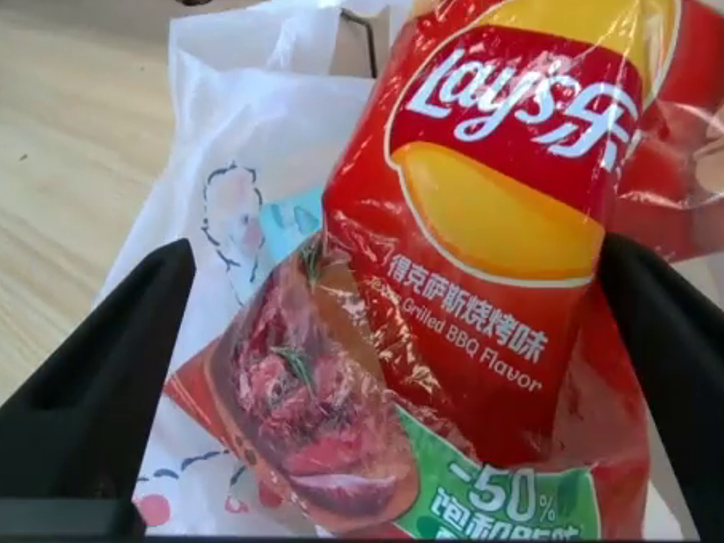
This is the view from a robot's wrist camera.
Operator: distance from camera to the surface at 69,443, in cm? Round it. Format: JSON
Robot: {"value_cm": 7}
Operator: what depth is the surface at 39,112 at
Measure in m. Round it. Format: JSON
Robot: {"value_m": 0.51}
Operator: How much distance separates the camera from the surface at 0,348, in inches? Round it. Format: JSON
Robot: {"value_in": 13}
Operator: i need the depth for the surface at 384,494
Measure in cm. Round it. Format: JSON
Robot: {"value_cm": 12}
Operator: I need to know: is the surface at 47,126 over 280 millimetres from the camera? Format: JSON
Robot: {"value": true}
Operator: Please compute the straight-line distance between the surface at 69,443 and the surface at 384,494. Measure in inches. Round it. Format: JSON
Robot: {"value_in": 3}
